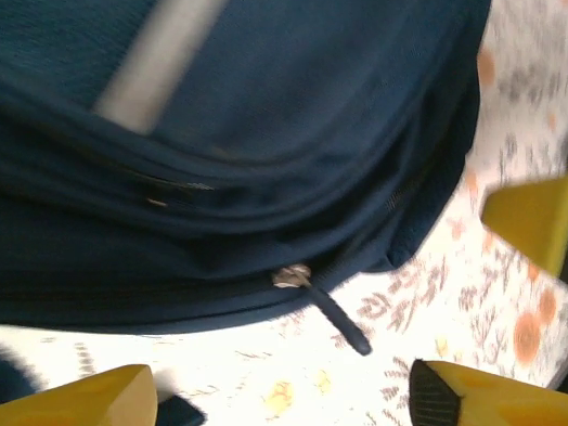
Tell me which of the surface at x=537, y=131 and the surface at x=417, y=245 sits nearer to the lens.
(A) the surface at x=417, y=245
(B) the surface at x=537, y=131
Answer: A
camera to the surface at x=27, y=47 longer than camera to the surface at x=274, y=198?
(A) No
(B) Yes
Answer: A
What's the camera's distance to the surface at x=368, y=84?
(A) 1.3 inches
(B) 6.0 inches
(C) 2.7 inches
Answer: B
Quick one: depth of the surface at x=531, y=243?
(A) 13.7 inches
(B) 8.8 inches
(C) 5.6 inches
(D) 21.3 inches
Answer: C
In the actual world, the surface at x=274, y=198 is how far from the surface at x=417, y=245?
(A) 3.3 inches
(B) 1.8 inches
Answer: A
